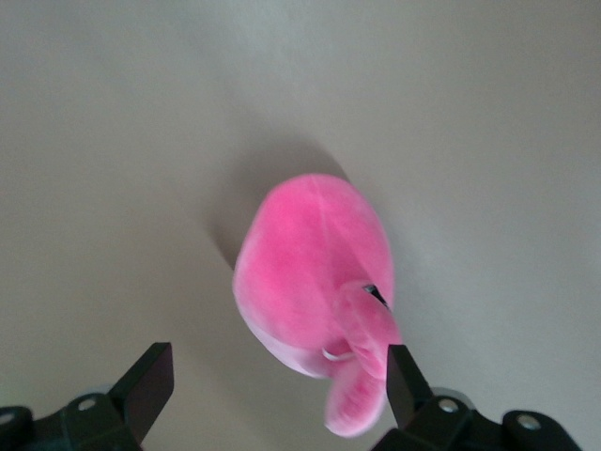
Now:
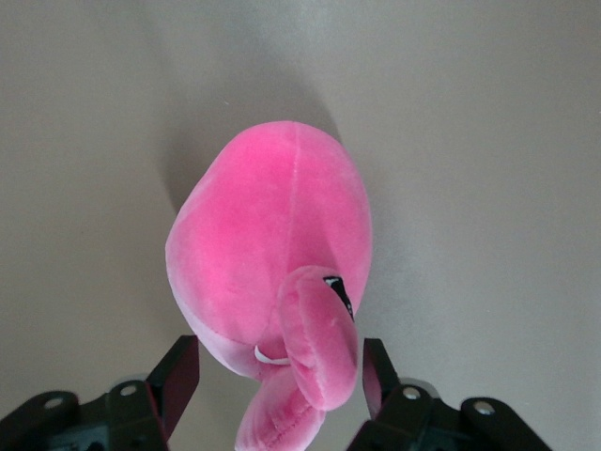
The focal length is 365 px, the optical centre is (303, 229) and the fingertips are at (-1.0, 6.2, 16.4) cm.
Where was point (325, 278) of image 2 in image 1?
[363, 287]
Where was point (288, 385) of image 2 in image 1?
[355, 370]
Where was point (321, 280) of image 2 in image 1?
[361, 289]
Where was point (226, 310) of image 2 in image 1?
[296, 327]
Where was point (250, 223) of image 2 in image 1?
[298, 260]
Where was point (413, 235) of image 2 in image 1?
[423, 238]
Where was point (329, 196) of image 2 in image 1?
[351, 227]
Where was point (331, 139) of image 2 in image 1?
[340, 181]
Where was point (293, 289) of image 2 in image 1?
[345, 300]
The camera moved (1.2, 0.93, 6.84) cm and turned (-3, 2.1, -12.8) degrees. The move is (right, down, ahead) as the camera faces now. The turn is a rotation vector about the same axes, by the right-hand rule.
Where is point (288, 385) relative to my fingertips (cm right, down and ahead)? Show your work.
Match in image 1: (355, 370)
Lens distortion: small
Without the rotation = (355, 370) rotated by (3, -2.1, 12.8) degrees = (311, 355)
Parallax in y = 355 - 385 = -30 px
Pixels from centre = 355 - 229 = 126 px
Depth = (focal length · move down - pixels from centre · move ahead) / parallax = (365 · 0.93 - 126 · 6.84) / (-30) = (339.45 - 861.84) / (-30) = -522.39 / (-30) = 17.4 cm
Right of the camera = (x - centre x) · depth / focal length = (288 - 303) · 17.4 / 365 = -0.7 cm
Down from the camera = (y - centre y) · depth / focal length = (385 - 229) · 17.4 / 365 = 7.4 cm
Offset = (right, down, depth) - fingertips = (-0.7, 7.4, 17.4) - (-1.0, 6.2, 16.4) = (0.3, 1.2, 1.0) cm
Would the fingertips close on that exact spot? maybe
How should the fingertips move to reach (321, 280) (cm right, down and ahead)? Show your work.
Match in image 1: (361, 289)
Lens distortion: small
Without the rotation = (361, 289) rotated by (3, -2.1, 12.8) degrees = (335, 279)
Parallax in x = 335 - 321 = 14 px
Pixels from centre = 335 - 303 = 32 px
Depth = (focal length · move right - pixels from centre · move ahead) / parallax = (365 · 1.2 - 32 · 6.84) / 14 = (438 - 218.88) / 14 = 219.12 / 14 = 15.7 cm
Right of the camera = (x - centre x) · depth / focal length = (321 - 303) · 15.7 / 365 = 0.8 cm
Down from the camera = (y - centre y) · depth / focal length = (280 - 229) · 15.7 / 365 = 2.2 cm
Offset = (right, down, depth) - fingertips = (0.8, 2.2, 15.7) - (-1.0, 6.2, 16.4) = (1.8, -4.0, -0.7) cm
Would the fingertips close on that exact spot? no
